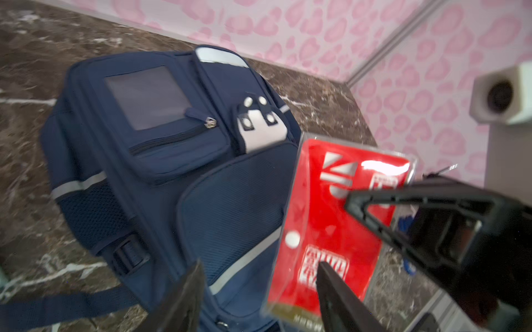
Q: For the gripper to line up with the bag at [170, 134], what vertical move in the gripper frame is needed?
A: up: 0.8 inches
Q: What side-to-side motion aligns the claw with the bag?
a: left: 4.1 inches b: right: 4.1 inches
A: a
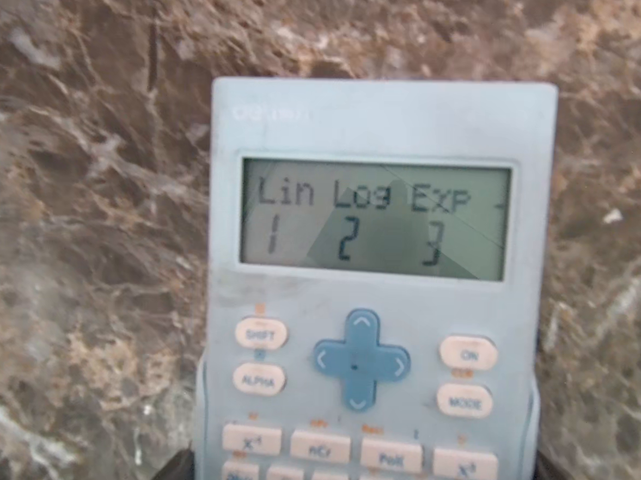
Q: For the gripper to line up with the light-blue calculator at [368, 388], what vertical move in the gripper frame is needed?
a: down: 1.2 inches b: up: 1.2 inches
A: b
